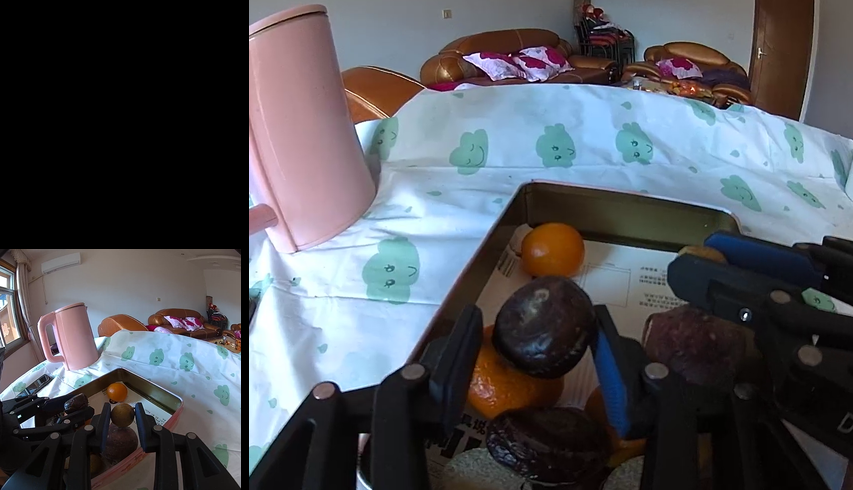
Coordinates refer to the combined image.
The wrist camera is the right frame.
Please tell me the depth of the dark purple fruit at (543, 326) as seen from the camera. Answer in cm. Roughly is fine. 10
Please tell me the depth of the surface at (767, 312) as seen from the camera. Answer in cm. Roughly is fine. 7
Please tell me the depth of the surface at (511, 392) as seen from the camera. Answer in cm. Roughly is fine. 11
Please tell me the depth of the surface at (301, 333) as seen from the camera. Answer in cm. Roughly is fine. 15
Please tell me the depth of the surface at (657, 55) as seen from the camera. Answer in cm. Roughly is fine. 323
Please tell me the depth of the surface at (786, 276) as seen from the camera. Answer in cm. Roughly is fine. 10
